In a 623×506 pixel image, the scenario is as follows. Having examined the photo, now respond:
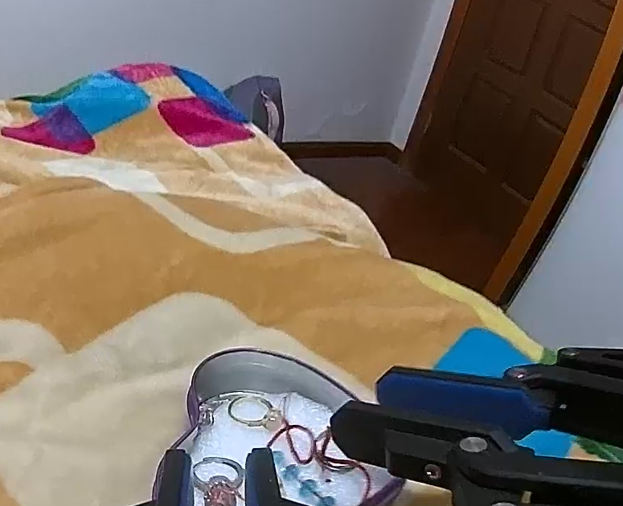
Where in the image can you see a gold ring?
[251,410]

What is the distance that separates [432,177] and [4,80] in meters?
1.72

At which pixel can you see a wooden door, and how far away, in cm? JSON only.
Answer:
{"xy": [568, 17], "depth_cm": 149.4}

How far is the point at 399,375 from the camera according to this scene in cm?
16.0

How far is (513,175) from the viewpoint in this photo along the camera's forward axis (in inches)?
71.92

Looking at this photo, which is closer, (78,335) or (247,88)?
(78,335)

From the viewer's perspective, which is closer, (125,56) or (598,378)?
(598,378)

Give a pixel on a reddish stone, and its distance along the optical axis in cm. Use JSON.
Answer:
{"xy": [219, 492], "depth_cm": 16.1}

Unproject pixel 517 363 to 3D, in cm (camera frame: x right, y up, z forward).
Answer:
(14.1, -6.8, 30.9)

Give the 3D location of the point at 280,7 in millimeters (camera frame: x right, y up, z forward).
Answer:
(-69, 845, 1547)

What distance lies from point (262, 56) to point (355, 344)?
5.074ft

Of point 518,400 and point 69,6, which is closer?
point 518,400

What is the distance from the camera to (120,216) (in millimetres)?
289

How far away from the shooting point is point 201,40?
1.45 metres

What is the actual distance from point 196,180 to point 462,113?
1.68 meters

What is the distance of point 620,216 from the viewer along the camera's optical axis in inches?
39.60

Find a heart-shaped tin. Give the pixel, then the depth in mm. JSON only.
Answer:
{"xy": [252, 364], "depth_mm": 220}

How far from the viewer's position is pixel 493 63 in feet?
5.93

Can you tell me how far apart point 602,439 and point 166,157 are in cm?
57.5

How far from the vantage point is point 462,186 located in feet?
6.69

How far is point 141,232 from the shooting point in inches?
11.29
